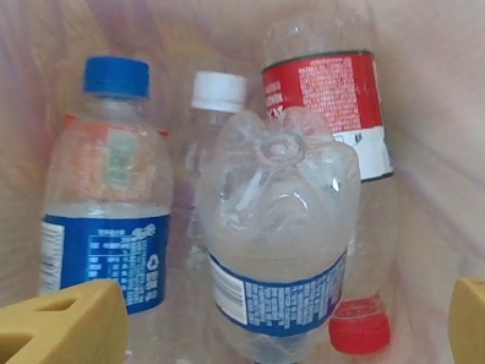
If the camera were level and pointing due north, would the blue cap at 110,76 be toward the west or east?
West
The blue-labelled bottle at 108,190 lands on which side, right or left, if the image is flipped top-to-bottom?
Left
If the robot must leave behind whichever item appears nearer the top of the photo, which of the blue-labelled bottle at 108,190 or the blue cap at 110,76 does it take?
The blue-labelled bottle
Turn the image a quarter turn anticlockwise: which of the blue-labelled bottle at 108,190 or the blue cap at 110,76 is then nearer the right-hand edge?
The blue-labelled bottle
